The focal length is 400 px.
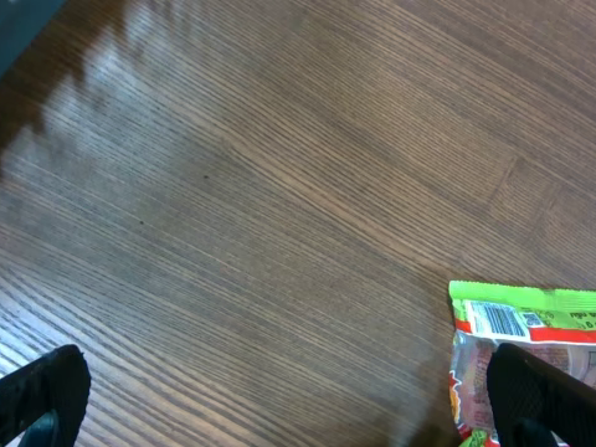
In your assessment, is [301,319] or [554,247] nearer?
[301,319]

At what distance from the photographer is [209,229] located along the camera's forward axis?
9.44 inches

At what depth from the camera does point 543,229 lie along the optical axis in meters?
0.265

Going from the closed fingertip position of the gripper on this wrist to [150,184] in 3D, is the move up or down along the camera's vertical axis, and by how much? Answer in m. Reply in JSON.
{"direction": "up", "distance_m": 0.057}

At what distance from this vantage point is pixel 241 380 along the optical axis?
241mm

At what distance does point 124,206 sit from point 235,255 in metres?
0.071

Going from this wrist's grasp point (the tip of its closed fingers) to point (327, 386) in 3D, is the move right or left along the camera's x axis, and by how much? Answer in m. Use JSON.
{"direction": "right", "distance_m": 0.021}

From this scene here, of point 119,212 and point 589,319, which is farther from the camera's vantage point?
point 589,319

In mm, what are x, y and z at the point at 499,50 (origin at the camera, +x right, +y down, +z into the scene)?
(131, -113, 263)

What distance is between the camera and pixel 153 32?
23.8cm

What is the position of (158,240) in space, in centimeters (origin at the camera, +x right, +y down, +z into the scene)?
(-8.2, 1.0, 23.6)

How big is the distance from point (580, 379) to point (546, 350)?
0.031 m

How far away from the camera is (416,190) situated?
25.5 cm

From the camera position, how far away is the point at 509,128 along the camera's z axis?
26.4 cm

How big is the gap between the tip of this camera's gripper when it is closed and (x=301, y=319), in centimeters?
15.2

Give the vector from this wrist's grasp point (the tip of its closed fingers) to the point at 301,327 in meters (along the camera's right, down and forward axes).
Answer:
(0.005, 0.029, 0.150)

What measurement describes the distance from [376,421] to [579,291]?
159mm

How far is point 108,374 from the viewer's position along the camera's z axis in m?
0.232

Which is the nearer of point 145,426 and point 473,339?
point 145,426

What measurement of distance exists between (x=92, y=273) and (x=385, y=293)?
17.6 centimetres

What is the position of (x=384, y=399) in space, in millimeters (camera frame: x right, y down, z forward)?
(54, 109, 251)

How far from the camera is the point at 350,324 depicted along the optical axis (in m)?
0.249

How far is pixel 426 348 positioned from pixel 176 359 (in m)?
0.154

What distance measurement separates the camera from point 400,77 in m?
0.255

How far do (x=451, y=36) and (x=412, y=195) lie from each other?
4.17 inches
